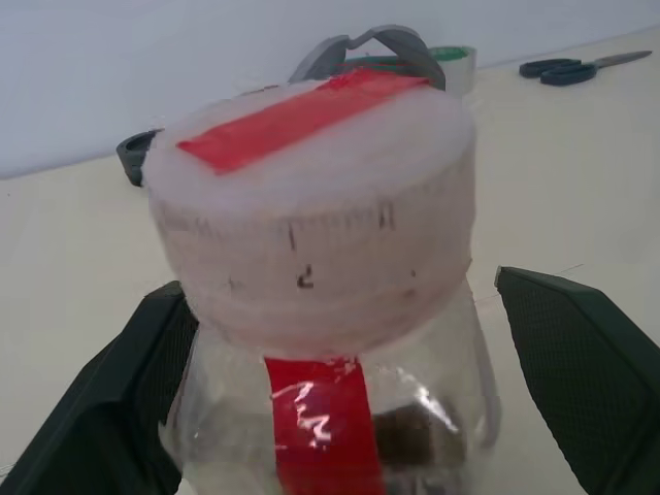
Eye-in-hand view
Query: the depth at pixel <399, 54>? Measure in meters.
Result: 0.447 m.
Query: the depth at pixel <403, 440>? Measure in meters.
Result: 0.078 m.
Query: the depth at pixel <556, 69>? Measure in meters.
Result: 0.529 m.
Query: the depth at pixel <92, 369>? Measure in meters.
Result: 0.064 m.
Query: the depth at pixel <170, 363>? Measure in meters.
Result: 0.070 m.
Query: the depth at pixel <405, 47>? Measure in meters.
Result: 0.442 m.
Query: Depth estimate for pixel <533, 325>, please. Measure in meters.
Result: 0.085 m.
